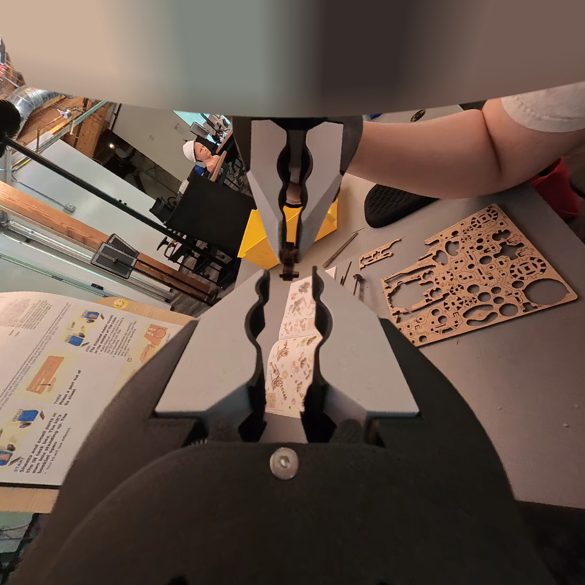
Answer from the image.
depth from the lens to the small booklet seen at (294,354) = 47.0 centimeters.
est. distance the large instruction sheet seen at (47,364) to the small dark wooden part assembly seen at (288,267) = 50.6 centimeters.
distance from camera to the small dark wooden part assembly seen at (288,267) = 14.4 centimeters.
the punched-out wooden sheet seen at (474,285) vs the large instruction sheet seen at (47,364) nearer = The punched-out wooden sheet.
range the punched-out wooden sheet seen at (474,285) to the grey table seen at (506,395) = 13.2 centimeters.
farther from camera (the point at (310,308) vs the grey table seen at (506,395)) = The point at (310,308).
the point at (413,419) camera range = 6.2 centimeters.
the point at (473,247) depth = 33.3 centimeters.
